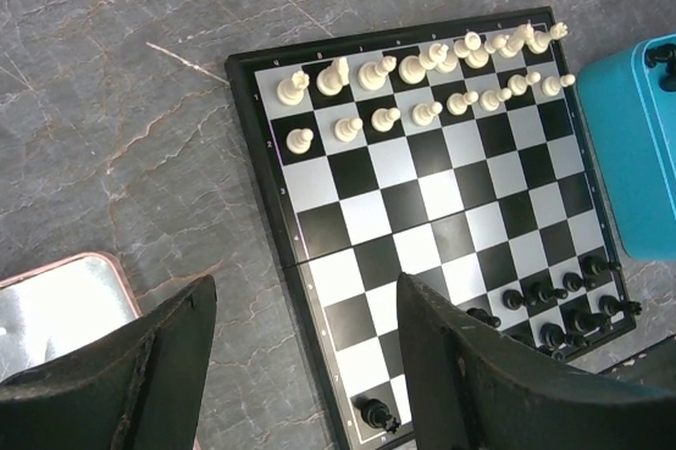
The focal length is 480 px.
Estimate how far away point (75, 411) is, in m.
0.06
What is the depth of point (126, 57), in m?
0.30
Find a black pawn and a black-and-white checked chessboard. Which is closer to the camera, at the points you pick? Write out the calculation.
Black pawn: pixel (375, 412), depth ≈ 31.4 cm
Black-and-white checked chessboard: pixel (478, 201), depth ≈ 35.9 cm
Comparison: 31.4 < 35.9
Closer: black pawn
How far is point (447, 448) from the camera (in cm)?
9.4
